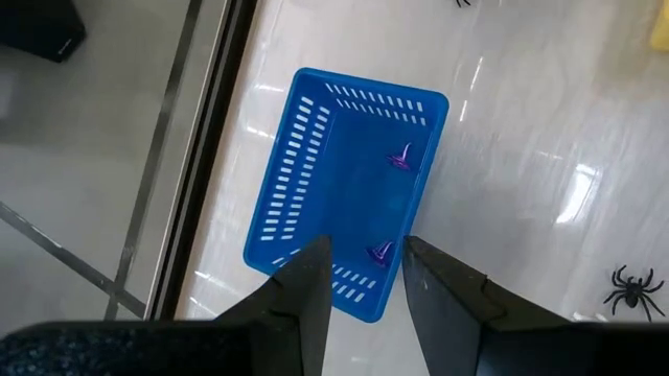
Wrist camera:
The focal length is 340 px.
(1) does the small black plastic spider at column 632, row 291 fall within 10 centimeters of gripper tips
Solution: nope
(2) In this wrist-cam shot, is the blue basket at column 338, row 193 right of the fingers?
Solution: nope
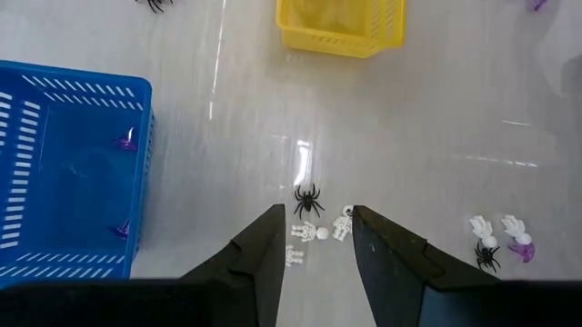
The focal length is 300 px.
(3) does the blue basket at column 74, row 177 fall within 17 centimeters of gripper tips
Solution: nope
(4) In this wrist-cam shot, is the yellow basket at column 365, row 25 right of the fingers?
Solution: yep
